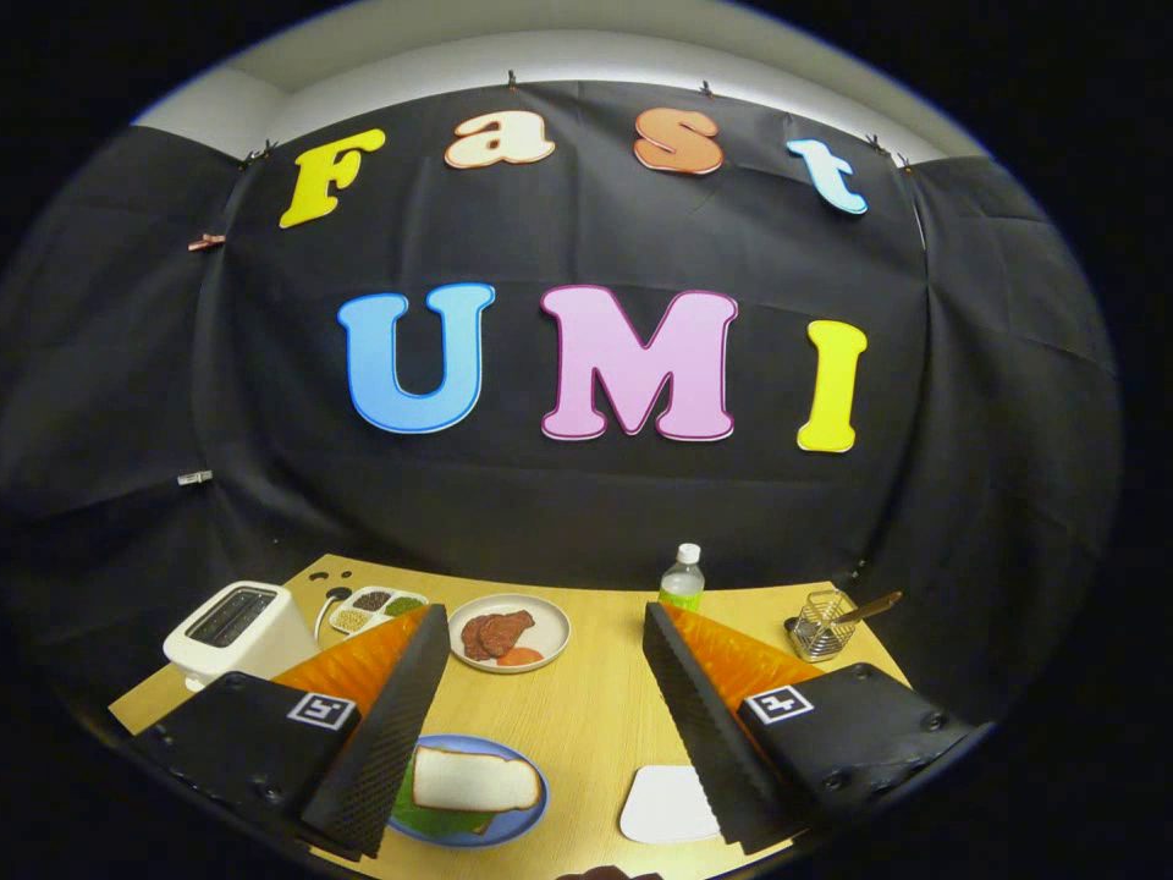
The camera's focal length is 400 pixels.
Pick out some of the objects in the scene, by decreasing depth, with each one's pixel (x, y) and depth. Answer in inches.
1. colorful letter cutout: [369, 322]; 28.3 in
2. colorful letter cutout: [687, 348]; 26.4 in
3. colorful letter cutout: [840, 345]; 25.2 in
4. white round plate: [550, 634]; 23.3 in
5. white divided tray: [347, 619]; 22.7 in
6. clear plastic bottle: [682, 586]; 19.1 in
7. metal wire basket: [811, 637]; 18.2 in

